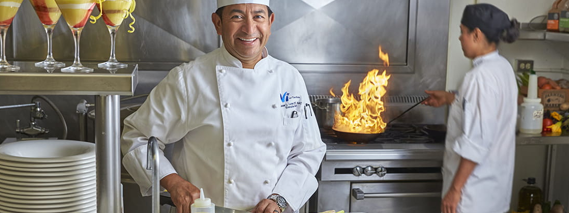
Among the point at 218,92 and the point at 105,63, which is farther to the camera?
the point at 218,92

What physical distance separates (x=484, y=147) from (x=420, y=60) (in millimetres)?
954

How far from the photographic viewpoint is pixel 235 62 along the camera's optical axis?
6.85ft

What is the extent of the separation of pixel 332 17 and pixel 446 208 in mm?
1266

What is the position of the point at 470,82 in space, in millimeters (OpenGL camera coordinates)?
(818, 105, -2620)

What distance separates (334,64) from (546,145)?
55.5 inches

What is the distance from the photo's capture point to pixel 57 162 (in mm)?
1335

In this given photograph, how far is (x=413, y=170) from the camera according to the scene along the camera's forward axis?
295 cm

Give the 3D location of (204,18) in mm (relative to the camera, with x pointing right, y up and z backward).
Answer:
(-438, 484, -3322)

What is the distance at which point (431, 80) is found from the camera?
11.5ft

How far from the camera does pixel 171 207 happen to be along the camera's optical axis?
2546mm

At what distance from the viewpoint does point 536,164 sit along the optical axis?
145 inches

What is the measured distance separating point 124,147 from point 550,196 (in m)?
2.69

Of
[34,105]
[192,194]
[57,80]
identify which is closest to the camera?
[57,80]

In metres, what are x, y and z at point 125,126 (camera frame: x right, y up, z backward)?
(-0.54, -0.07, -2.06)

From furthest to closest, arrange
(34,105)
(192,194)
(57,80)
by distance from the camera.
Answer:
1. (34,105)
2. (192,194)
3. (57,80)

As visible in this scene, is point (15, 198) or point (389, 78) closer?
point (15, 198)

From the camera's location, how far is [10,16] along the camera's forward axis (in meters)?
1.35

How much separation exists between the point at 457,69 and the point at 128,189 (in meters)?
2.01

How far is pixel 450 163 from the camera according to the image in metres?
2.73

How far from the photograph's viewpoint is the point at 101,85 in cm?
129

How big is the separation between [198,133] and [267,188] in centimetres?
30
